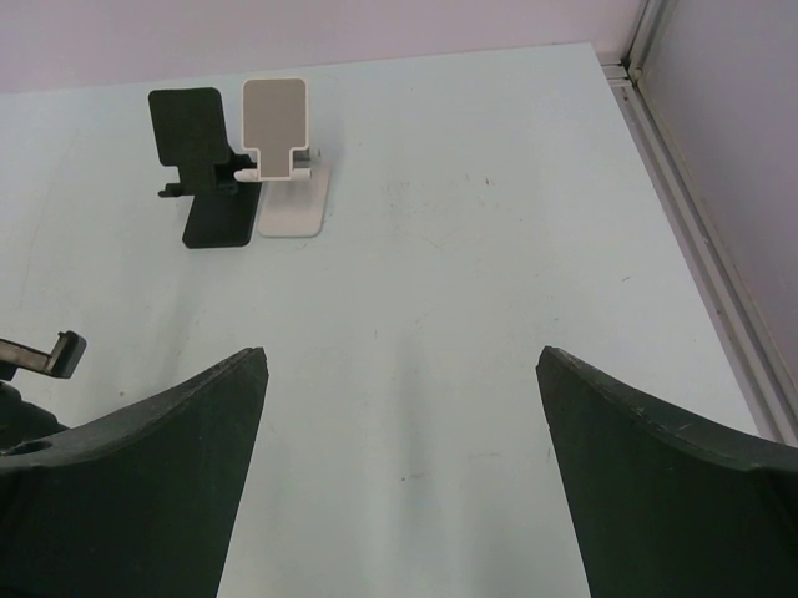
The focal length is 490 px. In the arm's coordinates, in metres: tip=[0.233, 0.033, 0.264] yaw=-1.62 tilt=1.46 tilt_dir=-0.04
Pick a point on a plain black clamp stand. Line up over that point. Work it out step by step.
Plain black clamp stand: at (190, 127)
Going straight down, the gripper lands at: (431, 508)
Offset right in the picture: about -0.208 m
Offset up in the picture: about 0.309 m
Picture right, in the arm's axes = (cos(yaw), sin(yaw)) = (cos(-1.62), sin(-1.62)) = (-0.049, -0.999)
Picture up, in the arm's axes = (-sin(yaw), cos(yaw)) = (0.999, -0.049)
Move = offset right * picture right + offset up * picture up = -0.208 * (-0.049, -0.999) + 0.309 * (0.999, -0.049) = (0.319, 0.193) m
New position = tip + move = (0.233, 0.033) + (0.319, 0.193) = (0.552, 0.226) m
Distance to move = sqrt(0.319^2 + 0.193^2) = 0.373 m
Lined up to begin with (within 0.02 m)? 0.373 >= 0.02, so no
